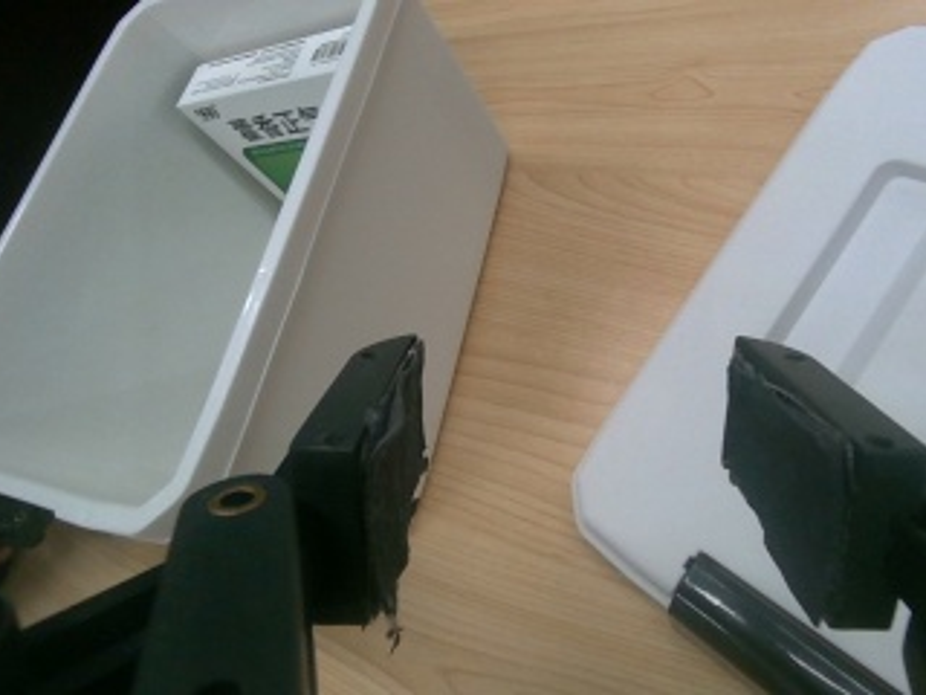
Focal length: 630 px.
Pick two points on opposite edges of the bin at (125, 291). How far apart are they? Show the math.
Actual span ≈ 20.8 cm
Edge pixels: (15, 211), (469, 314)
Span in the image = sqrt((469 - 15)^2 + (314 - 211)^2) = 466 px
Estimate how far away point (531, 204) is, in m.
0.324
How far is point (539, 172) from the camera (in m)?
0.331
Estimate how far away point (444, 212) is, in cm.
28.1
